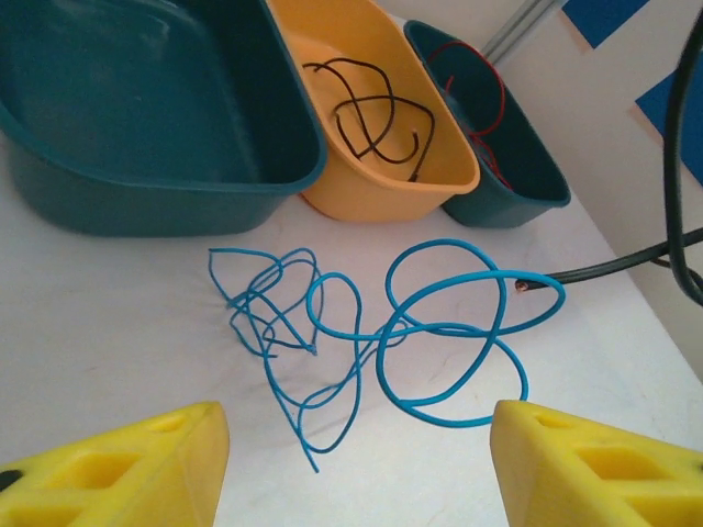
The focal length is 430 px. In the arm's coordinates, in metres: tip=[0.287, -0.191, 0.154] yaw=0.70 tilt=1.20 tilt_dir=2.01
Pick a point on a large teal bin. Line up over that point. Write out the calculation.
Large teal bin: at (143, 110)
Spot straight below the gripper: (181, 512)
Gap right in the image: about -0.082 m
Gap up in the image: about 0.221 m
Image right, in the arm's axes = (cos(yaw), sin(yaw)) = (cos(0.70), sin(0.70)) = (0.765, 0.644)
Image up, in the arm's axes = (-sin(yaw), cos(yaw)) = (-0.644, 0.765)
Move = gap right * image right + gap up * image up = -0.082 * (0.765, 0.644) + 0.221 * (-0.644, 0.765) = (-0.205, 0.116) m
Goal = tip + move = (0.287, -0.191) + (-0.205, 0.116) = (0.082, -0.075) m
Distance to move = sqrt((-0.205)^2 + 0.116^2) = 0.236 m
Lined up to begin with (within 0.02 m)? 0.236 >= 0.02, so no
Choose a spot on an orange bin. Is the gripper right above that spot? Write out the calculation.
Orange bin: at (379, 181)
Spot straight below the gripper: (181, 512)
Gap right in the image: about 0.063 m
Gap up in the image: about 0.184 m
Image right, in the arm's axes = (cos(yaw), sin(yaw)) = (cos(0.70), sin(0.70)) = (0.765, 0.644)
Image up, in the arm's axes = (-sin(yaw), cos(yaw)) = (-0.644, 0.765)
Move = gap right * image right + gap up * image up = 0.063 * (0.765, 0.644) + 0.184 * (-0.644, 0.765) = (-0.070, 0.181) m
Goal = tip + move = (0.287, -0.191) + (-0.070, 0.181) = (0.217, -0.010) m
Distance to move = sqrt((-0.070)^2 + 0.181^2) = 0.194 m
Lined up (within 0.02 m)? 0.194 >= 0.02, so no
